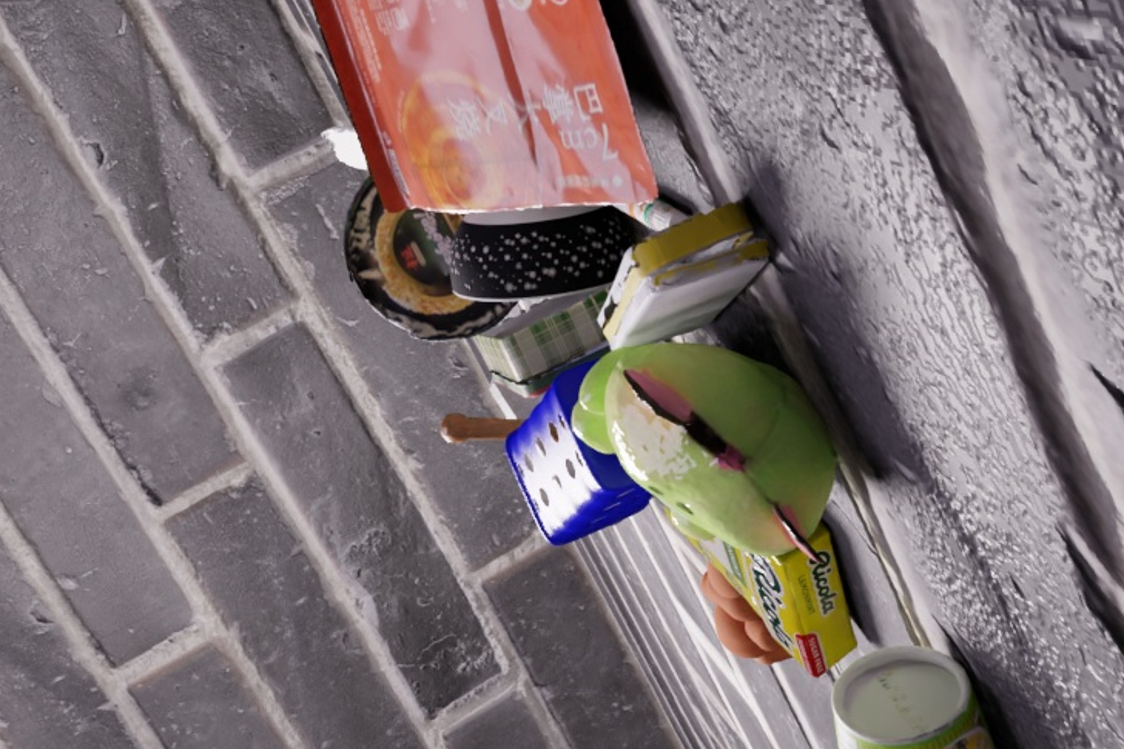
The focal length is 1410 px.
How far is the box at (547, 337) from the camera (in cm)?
100.6
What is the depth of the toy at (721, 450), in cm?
75.1
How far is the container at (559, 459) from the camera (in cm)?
90.5
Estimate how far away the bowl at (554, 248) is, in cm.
91.3
